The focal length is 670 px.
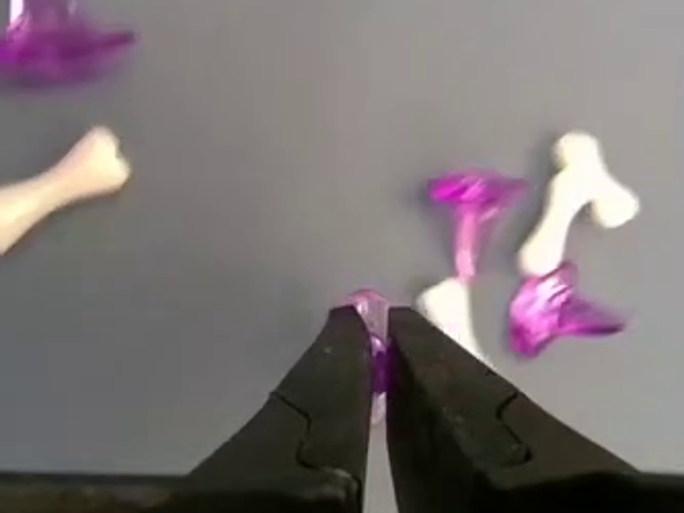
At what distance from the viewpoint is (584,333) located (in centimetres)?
16.3

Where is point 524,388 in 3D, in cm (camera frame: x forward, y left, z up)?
(15.5, -4.1, -3.0)

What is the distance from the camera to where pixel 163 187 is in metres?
0.107

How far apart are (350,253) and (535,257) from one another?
0.046m

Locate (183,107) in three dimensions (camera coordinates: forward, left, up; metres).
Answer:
(0.108, 0.026, 0.025)

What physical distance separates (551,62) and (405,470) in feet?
0.346

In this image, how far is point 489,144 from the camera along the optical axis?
5.64 inches

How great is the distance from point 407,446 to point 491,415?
0.51 inches

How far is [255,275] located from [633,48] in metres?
0.112

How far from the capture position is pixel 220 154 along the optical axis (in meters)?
0.112

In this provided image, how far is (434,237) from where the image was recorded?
0.137 meters

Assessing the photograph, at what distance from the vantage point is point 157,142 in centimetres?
10.6

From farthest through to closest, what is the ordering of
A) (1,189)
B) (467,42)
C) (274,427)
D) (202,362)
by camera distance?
(467,42)
(202,362)
(1,189)
(274,427)

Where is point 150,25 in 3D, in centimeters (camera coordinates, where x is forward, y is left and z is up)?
(10.4, 3.1, 3.7)

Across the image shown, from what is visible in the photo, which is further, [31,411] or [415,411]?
[31,411]

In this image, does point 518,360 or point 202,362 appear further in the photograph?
point 518,360

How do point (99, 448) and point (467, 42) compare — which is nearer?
point (99, 448)

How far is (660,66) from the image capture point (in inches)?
6.71

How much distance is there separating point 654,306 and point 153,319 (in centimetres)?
13.0

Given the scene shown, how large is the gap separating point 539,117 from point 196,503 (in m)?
0.133

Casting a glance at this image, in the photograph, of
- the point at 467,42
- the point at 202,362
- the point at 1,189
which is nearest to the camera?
the point at 1,189

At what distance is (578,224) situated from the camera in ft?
0.523

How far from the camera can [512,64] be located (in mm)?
145
